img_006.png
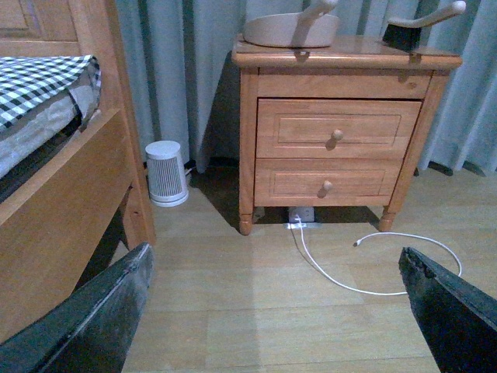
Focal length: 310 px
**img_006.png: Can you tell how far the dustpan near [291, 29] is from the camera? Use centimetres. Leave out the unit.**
64.2

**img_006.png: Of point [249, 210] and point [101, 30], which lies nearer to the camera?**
point [101, 30]

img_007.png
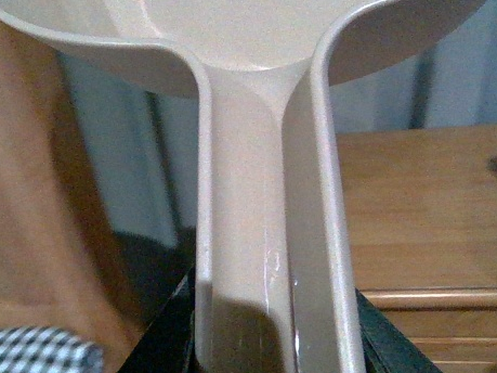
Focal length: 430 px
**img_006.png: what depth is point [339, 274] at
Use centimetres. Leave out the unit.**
77.8

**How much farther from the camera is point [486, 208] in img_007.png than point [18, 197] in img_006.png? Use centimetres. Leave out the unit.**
26.5

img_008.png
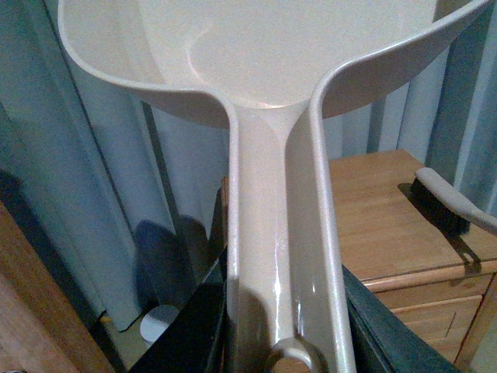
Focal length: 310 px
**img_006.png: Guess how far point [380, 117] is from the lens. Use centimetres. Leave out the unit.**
72.3

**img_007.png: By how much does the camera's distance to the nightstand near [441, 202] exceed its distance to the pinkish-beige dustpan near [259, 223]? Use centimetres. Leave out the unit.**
53.8

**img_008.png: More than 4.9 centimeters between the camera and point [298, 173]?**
yes

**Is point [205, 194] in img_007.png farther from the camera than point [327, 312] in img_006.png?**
no

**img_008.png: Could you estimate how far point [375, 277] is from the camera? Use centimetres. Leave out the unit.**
47.5

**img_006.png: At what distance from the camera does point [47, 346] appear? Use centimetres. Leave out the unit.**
6.1

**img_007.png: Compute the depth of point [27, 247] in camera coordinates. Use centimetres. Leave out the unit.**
45.9

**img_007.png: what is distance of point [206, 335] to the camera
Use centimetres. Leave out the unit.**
7.3

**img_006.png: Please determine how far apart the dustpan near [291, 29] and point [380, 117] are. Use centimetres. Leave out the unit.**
28.7

